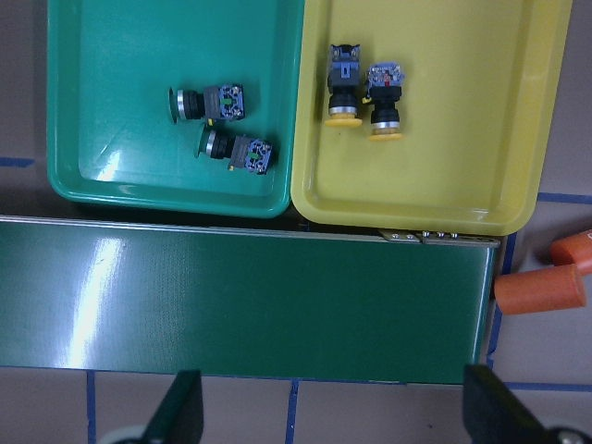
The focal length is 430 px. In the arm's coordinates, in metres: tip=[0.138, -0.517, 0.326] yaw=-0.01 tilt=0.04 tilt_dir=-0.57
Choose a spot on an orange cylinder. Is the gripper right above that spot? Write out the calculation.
Orange cylinder: pixel (548, 289)
Going straight down, the gripper lands at: (301, 247)
Gap right in the picture ~ 0.262 m
Gap up in the picture ~ -0.059 m
Picture right, in the arm's axes = (cos(yaw), sin(yaw)) = (cos(-0.01), sin(-0.01)) = (1.000, -0.010)
Picture up, in the arm's axes = (-sin(yaw), cos(yaw)) = (0.010, 1.000)
Move = gap right * picture right + gap up * picture up = 0.262 * (1.000, -0.010) + (-0.059) * (0.010, 1.000) = (0.261, -0.062) m
Target = tip + move = (0.138, -0.517) + (0.261, -0.062) = (0.399, -0.579) m
Distance to move = sqrt(0.261**2 + (-0.062)**2) = 0.268 m
Lined up (within 0.02 m)? 0.268 >= 0.02, so no
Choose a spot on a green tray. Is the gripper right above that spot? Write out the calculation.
Green tray: pixel (117, 150)
Going straight down, the gripper lands at: (301, 247)
Gap right in the picture ~ -0.191 m
Gap up in the picture ~ 0.100 m
Picture right, in the arm's axes = (cos(yaw), sin(yaw)) = (cos(-0.01), sin(-0.01)) = (1.000, -0.010)
Picture up, in the arm's axes = (-sin(yaw), cos(yaw)) = (0.010, 1.000)
Move = gap right * picture right + gap up * picture up = -0.191 * (1.000, -0.010) + 0.100 * (0.010, 1.000) = (-0.190, 0.102) m
Target = tip + move = (0.138, -0.517) + (-0.190, 0.102) = (-0.052, -0.415) m
Distance to move = sqrt((-0.190)**2 + 0.102**2) = 0.216 m
Lined up (within 0.02 m)? 0.216 >= 0.02, so no
